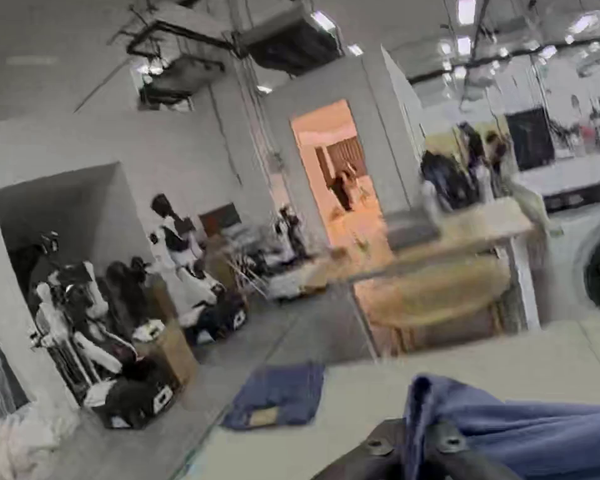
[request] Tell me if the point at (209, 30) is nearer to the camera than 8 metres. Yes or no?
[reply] yes
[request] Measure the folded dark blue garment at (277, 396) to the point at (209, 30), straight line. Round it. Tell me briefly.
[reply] Approximately 4.5 metres.
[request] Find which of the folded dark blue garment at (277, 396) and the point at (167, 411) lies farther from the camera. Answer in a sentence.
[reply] The point at (167, 411) is deeper.
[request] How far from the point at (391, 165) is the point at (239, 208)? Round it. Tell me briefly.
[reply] approx 2.7 metres
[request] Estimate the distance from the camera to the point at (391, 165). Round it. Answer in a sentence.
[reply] I'd estimate 5.9 metres.
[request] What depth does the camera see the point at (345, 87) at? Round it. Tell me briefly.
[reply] Depth: 5.8 metres.
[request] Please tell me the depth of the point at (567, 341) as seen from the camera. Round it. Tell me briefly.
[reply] Roughly 0.6 metres.
